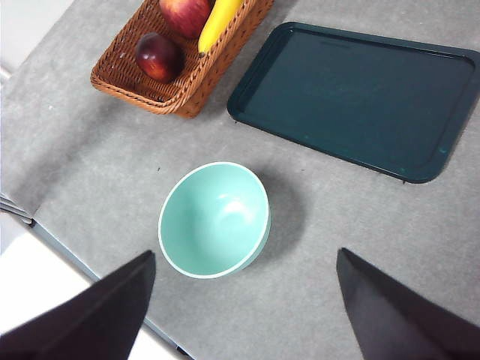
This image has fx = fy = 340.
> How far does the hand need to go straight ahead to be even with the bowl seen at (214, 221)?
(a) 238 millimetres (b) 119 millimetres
(a) 238 millimetres
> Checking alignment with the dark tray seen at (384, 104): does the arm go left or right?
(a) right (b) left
(a) right
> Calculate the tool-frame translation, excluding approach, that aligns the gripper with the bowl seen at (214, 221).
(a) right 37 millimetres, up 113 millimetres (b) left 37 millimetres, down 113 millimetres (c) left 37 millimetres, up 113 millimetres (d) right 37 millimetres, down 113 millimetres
(b) left 37 millimetres, down 113 millimetres
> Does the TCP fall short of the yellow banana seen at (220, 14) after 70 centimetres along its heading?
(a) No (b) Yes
(a) No
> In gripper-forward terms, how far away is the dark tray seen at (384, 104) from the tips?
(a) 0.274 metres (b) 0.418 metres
(a) 0.274 metres
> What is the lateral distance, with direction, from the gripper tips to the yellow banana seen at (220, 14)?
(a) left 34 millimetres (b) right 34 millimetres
(a) left 34 millimetres
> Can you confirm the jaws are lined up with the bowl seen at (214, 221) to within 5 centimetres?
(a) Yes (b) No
(b) No
